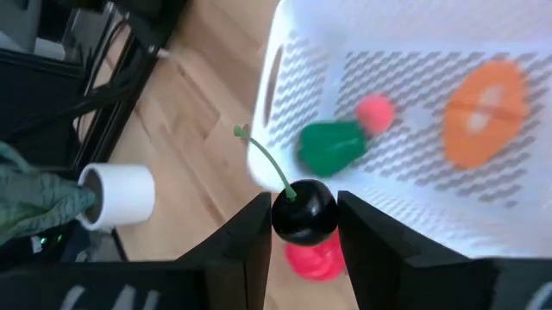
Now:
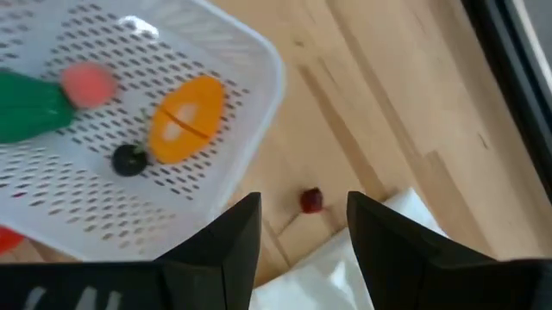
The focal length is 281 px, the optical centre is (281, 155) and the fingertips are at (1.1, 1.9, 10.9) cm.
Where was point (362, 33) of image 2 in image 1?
out of view
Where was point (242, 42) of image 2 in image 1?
out of view
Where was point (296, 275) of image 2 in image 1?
out of view
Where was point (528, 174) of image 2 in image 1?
out of view
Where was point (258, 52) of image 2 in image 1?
out of view
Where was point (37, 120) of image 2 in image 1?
[346, 151]
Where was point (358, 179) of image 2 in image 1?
out of view
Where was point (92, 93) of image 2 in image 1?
[381, 118]
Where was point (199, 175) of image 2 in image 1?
[518, 171]
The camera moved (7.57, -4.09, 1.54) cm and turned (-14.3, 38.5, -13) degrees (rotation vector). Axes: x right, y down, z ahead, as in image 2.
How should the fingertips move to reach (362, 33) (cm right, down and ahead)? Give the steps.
Same point in image 1: out of view, so can't triangulate
Depth ≈ 22.2 cm
Right of the camera ≈ 6.5 cm
Down from the camera ≈ -9.8 cm
Offset = (right, down, depth) - fingertips = (6.5, -9.8, 22.2) - (1.1, 1.9, 10.9) = (5.4, -11.7, 11.3) cm
Between the fingers? no
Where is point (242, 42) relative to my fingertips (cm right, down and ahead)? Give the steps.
Same point in image 1: out of view, so can't triangulate
Depth ≈ 15.5 cm
Right of the camera = (x - centre x) · depth / focal length = (242 - 281) · 15.5 / 281 = -2.2 cm
Down from the camera = (y - centre y) · depth / focal length = (42 - 155) · 15.5 / 281 = -6.2 cm
Offset = (right, down, depth) - fingertips = (-2.2, -6.2, 15.5) - (1.1, 1.9, 10.9) = (-3.3, -8.1, 4.6) cm
Between the fingers? no
